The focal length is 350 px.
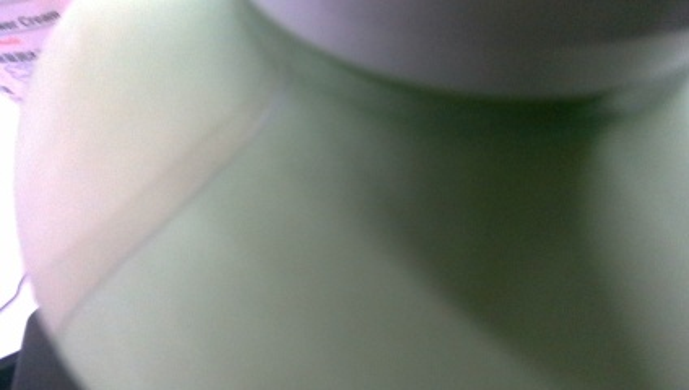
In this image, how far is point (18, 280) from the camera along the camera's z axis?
0.205m

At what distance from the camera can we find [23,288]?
0.666 ft
